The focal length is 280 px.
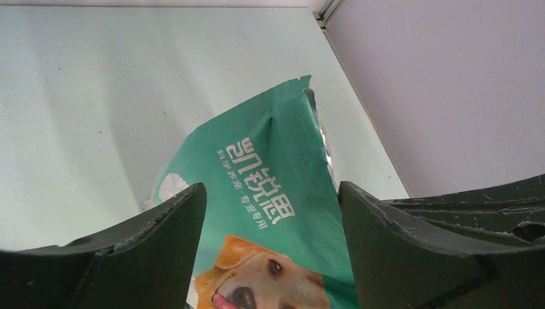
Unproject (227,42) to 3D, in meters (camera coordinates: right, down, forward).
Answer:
(-0.103, -0.248, 0.607)

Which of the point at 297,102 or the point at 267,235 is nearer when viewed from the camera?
the point at 297,102

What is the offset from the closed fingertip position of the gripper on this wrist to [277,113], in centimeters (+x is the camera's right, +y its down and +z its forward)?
(0.3, -4.1, -0.1)

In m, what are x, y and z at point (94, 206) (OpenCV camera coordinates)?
(-0.261, 0.076, 0.398)

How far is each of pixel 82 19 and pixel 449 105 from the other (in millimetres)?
758

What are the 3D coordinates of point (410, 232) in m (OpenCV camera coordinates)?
(0.041, 0.023, 0.083)

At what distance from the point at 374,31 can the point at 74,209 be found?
75.1 centimetres

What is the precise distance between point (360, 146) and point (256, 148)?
0.55 m

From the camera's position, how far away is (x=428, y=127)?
2.190ft

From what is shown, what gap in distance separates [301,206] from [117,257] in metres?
0.12

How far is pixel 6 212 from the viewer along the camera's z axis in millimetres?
356

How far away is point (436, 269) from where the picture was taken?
2.45 inches

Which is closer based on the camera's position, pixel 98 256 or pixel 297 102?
pixel 98 256

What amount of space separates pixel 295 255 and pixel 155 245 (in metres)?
0.12

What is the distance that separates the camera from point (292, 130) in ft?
0.49

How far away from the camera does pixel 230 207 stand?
0.19 m

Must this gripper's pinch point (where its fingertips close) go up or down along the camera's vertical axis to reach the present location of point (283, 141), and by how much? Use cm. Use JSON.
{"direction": "up", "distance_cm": 2.6}

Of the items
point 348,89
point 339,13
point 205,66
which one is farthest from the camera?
point 339,13

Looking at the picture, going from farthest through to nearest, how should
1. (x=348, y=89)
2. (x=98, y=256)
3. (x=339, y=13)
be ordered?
(x=339, y=13) > (x=348, y=89) > (x=98, y=256)

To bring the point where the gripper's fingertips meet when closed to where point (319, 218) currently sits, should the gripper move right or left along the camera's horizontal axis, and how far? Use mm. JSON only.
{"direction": "right", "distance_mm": 29}

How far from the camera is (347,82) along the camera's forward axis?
725mm

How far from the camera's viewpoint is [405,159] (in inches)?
28.32

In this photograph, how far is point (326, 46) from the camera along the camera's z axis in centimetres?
74.5

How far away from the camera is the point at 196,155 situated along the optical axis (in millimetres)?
189

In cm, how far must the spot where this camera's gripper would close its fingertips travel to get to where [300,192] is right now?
2.4

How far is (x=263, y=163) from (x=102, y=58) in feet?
1.52

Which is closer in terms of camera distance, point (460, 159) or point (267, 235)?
point (267, 235)
